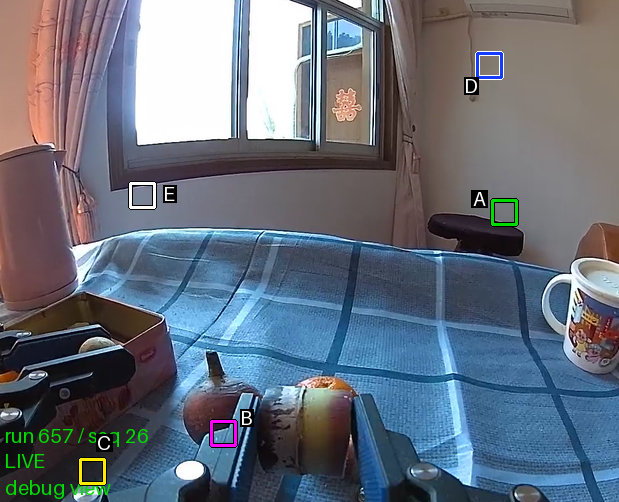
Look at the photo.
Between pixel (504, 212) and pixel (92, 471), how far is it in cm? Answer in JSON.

{"result_cm": 250}

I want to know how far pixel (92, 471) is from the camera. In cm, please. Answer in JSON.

{"result_cm": 15}

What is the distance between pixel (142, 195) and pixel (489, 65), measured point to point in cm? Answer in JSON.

{"result_cm": 230}

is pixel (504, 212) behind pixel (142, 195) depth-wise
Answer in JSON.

{"result": true}

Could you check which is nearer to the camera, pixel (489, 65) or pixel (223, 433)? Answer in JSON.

{"result": "pixel (223, 433)"}

